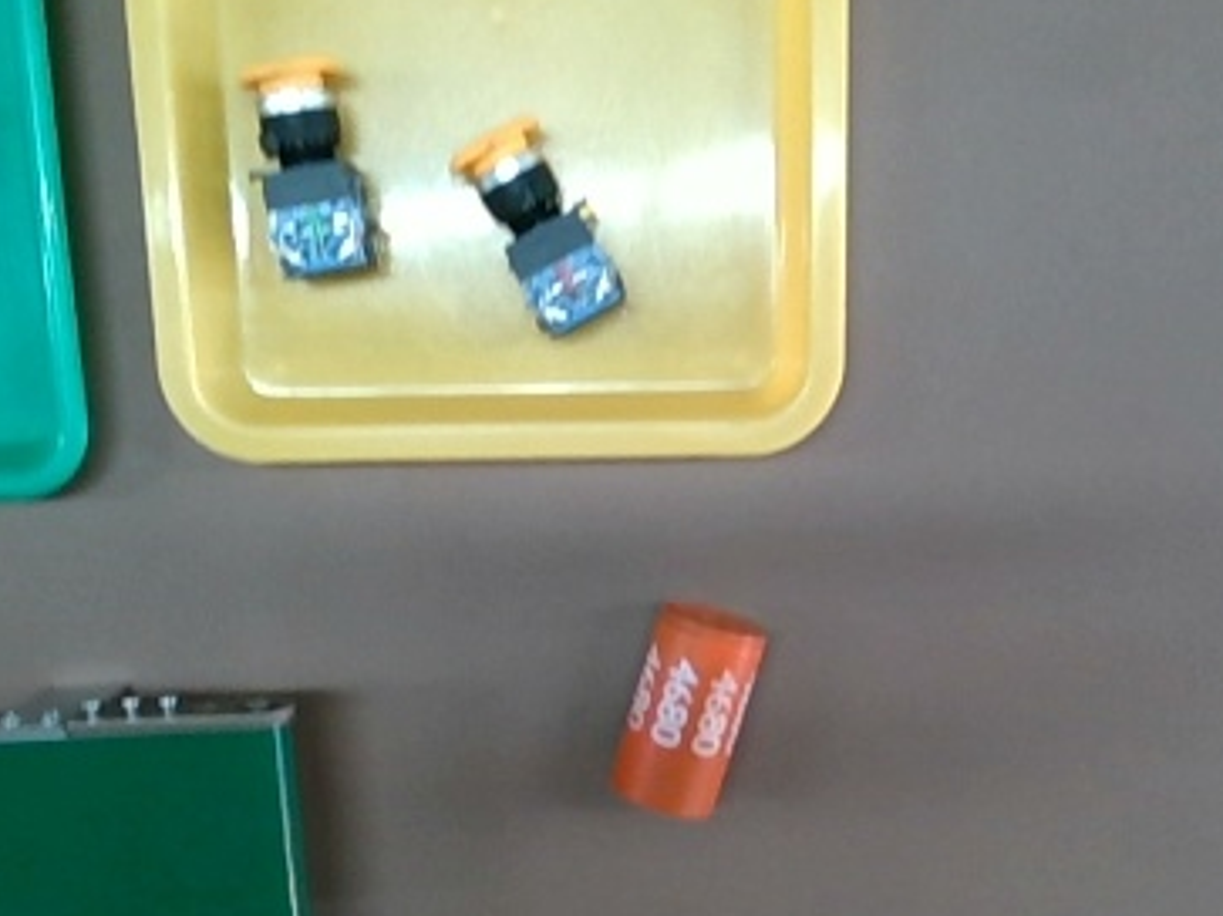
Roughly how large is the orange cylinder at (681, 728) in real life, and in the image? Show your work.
Actual span ~ 8.5 cm
Edges: (656, 811), (718, 612)
Span in pixels = sqrt((718 - 656)**2 + (811 - 612)**2) = 208 px
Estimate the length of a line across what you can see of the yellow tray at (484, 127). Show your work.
Actual span ~ 26.5 cm
Edges: (139, 127), (843, 127)
Span in pixels = 843 - 139 = 704 px
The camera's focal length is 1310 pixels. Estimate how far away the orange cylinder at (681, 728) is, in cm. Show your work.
Depth = focal length * actual span / span in pixels = 1310 * 8.5 / 208 = 53.5 cm
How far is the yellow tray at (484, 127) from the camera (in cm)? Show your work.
Depth = focal length * actual span / span in pixels = 1310 * 26.5 / 704 = 49.3 cm
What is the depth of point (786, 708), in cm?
56.1
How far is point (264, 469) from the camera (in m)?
0.534
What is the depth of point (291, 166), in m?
0.489
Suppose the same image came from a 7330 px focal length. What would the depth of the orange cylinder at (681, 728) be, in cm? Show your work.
Depth = focal length * actual span / span in pixels = 7330 * 8.5 / 208 = 299.5 cm
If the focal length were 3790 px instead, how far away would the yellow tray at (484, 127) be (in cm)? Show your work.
Depth = focal length * actual span / span in pixels = 3790 * 26.5 / 704 = 142.7 cm
